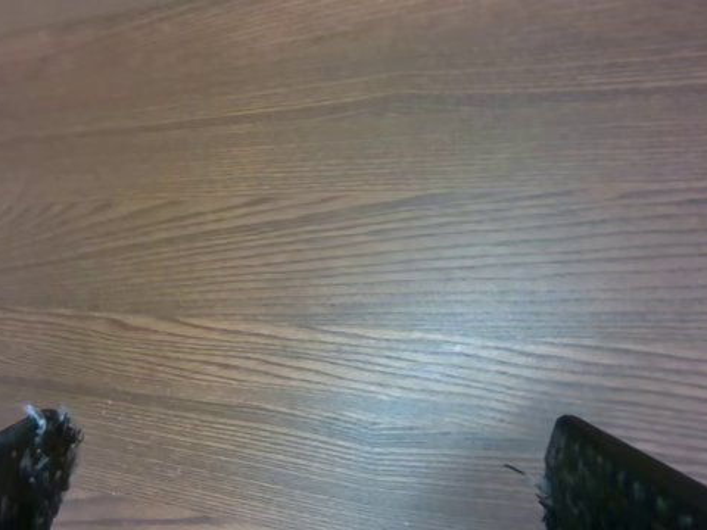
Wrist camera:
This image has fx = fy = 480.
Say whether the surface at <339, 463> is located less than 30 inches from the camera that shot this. yep
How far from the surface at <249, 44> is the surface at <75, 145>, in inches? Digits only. 9.2
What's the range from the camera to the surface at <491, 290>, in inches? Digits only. 15.2
